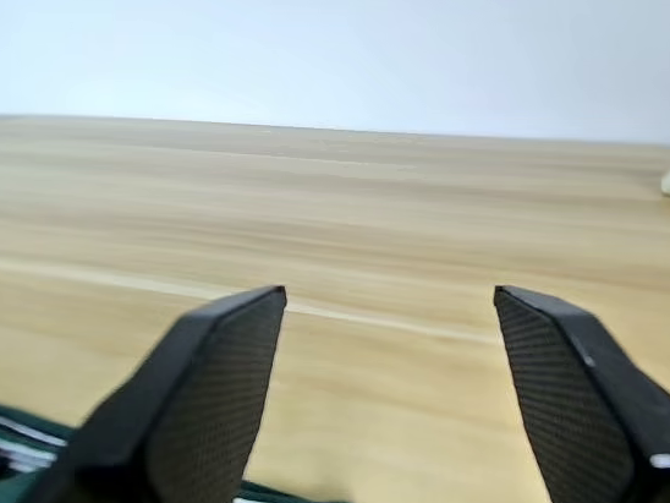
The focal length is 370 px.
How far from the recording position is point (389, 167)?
1.607ft

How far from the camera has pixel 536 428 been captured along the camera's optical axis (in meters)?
0.07

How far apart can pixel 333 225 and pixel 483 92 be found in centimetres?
32.4

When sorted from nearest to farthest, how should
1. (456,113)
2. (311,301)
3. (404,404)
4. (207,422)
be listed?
(207,422), (404,404), (311,301), (456,113)

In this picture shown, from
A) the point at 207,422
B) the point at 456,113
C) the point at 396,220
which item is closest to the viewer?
the point at 207,422

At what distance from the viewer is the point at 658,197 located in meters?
0.37

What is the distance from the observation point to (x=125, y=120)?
2.267ft

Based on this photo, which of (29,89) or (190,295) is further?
(29,89)

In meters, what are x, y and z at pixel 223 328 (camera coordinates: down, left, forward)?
(0.014, 0.021, 0.070)

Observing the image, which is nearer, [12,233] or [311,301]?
[311,301]

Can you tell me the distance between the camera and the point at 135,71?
2.055 feet

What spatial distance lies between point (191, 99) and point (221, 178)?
0.25 meters

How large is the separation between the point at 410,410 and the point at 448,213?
236 mm

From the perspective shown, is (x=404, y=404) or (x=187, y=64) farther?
(x=187, y=64)

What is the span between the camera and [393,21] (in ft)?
1.64

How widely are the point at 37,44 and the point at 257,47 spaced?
14.92 inches

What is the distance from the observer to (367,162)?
50.9 cm

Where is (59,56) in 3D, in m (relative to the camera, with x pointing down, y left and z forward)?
(-0.316, 0.448, 0.638)

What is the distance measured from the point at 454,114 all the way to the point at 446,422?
1.534 ft

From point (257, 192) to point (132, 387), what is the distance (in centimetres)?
38.3

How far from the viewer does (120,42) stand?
0.60 m

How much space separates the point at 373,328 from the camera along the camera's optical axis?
242 mm

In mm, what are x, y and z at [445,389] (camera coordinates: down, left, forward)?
(76, -61, 199)
